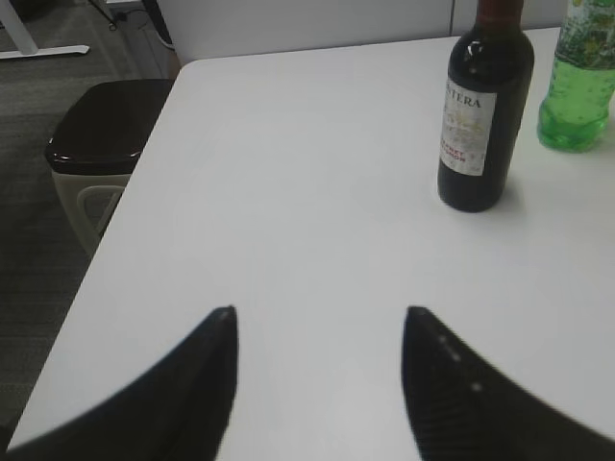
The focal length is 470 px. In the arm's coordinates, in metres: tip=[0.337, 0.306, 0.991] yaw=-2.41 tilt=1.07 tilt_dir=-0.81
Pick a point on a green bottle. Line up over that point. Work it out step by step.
Green bottle: at (578, 86)
Spot straight below the gripper: below the image
Error right in the image ≈ 0.236 m
Error up in the image ≈ 0.332 m
Image right, in the arm's axes = (cos(yaw), sin(yaw)) = (cos(-2.41), sin(-2.41)) = (-0.744, -0.668)
Image up, in the arm's axes = (-sin(yaw), cos(yaw)) = (0.668, -0.744)
Move = error right × image right + error up × image up = 0.236 × (-0.744, -0.668) + 0.332 × (0.668, -0.744) = (0.046, -0.405) m
Target = tip + move = (0.337, 0.306) + (0.046, -0.405) = (0.383, -0.099) m
Distance to move = √(0.046² + (-0.405)²) = 0.408 m
Already lined up (within 0.02 m)? 0.408 ≥ 0.02, so no
